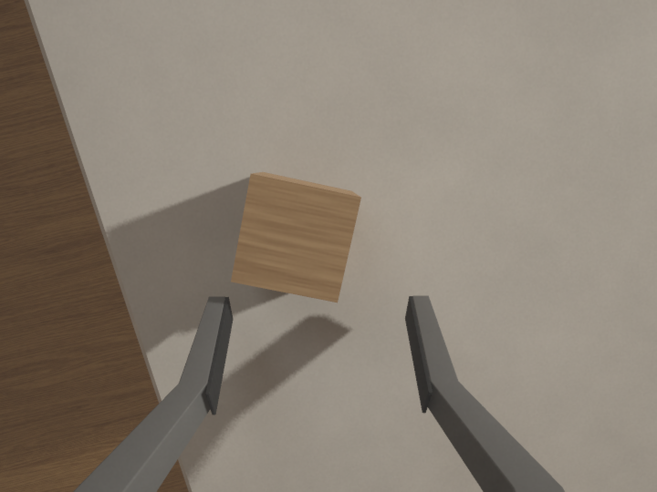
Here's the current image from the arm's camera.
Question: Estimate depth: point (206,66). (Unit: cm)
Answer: 12.2 centimetres

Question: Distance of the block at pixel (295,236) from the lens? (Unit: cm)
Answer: 10.5 centimetres

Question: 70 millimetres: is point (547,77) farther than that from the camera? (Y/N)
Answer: Y

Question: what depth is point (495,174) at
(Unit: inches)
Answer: 5.1 inches

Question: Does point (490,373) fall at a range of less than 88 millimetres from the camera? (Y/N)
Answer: N

